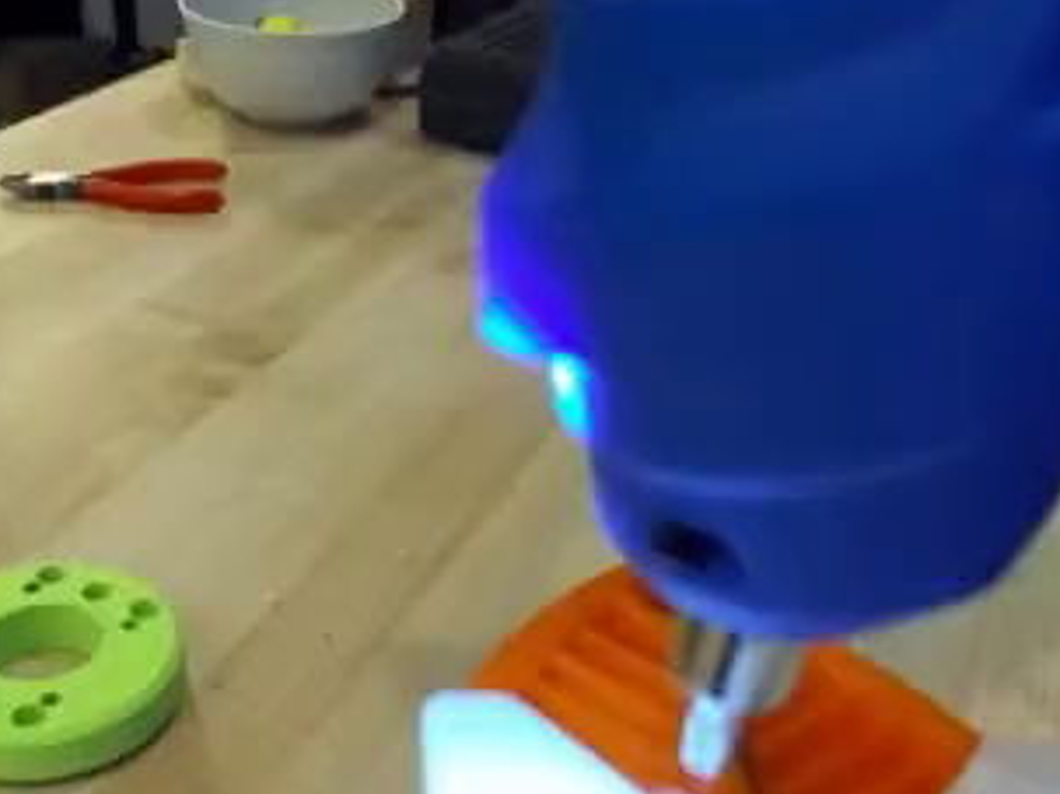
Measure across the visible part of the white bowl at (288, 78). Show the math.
Real size ≈ 13.8 cm
Edges: (187, 50), (397, 50)
Apparent size = 397 - 187 = 210 px
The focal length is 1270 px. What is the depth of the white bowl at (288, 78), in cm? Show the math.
Depth = focal length · real size / apparent size = 1270 · 13.8 / 210 = 83.5 cm
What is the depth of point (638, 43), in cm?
9.3
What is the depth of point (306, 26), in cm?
90.9
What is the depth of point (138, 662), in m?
0.394
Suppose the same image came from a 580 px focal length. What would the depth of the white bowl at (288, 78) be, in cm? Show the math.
Depth = focal length · real size / apparent size = 580 · 13.8 / 210 = 38.1 cm
